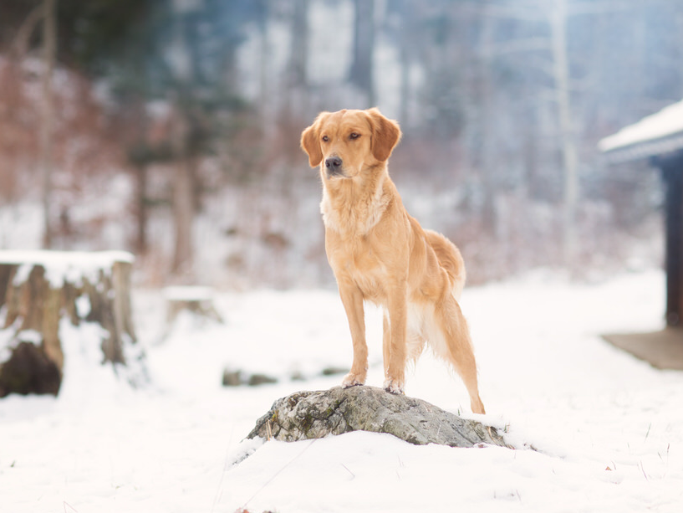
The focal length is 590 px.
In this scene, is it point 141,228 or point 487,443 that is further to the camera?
point 141,228

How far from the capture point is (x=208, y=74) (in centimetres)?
1481

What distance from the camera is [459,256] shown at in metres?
3.57

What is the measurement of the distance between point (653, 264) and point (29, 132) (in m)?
18.3

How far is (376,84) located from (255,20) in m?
7.06

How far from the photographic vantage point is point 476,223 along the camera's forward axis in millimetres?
18680

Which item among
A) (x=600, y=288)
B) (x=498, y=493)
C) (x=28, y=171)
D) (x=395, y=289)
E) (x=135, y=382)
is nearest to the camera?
(x=498, y=493)

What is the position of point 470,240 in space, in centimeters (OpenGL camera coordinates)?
(385, 48, -1743)

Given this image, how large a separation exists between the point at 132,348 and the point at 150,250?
11508mm

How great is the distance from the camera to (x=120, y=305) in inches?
217

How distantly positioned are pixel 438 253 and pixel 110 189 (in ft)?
58.3

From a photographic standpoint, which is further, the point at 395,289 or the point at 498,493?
the point at 395,289

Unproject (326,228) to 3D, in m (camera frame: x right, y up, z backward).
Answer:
(-0.08, 0.14, -3.07)

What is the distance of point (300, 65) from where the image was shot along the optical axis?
25.7 m

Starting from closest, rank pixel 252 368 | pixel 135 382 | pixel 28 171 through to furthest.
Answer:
pixel 135 382 → pixel 252 368 → pixel 28 171

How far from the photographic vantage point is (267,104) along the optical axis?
963 inches

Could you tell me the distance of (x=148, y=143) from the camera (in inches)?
583

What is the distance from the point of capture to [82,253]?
5.51m

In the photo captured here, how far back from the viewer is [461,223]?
62.4ft

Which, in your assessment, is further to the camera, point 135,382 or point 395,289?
point 135,382

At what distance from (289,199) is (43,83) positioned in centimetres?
776

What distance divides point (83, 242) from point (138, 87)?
5785mm

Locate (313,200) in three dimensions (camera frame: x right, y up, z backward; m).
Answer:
(-0.97, 1.92, -20.17)
